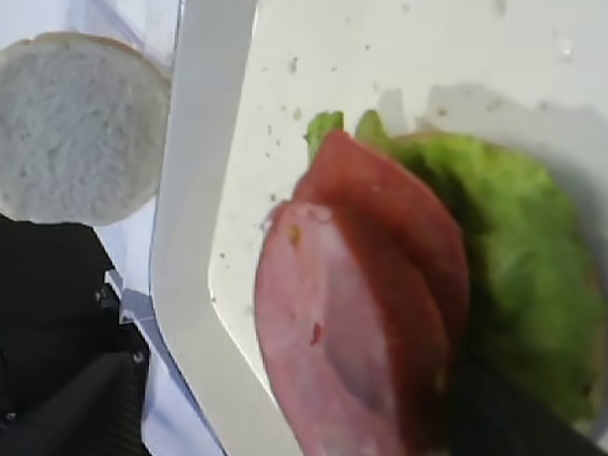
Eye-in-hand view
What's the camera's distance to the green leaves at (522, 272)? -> roughly 12 centimeters
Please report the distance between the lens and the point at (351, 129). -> roughly 19 centimeters
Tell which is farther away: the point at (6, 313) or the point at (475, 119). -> the point at (6, 313)
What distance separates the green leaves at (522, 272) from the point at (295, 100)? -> roughly 11 centimeters
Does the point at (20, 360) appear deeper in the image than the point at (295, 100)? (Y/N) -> Y
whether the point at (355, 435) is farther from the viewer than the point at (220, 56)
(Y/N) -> N
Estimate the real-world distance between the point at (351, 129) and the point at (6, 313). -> roughly 86 centimeters
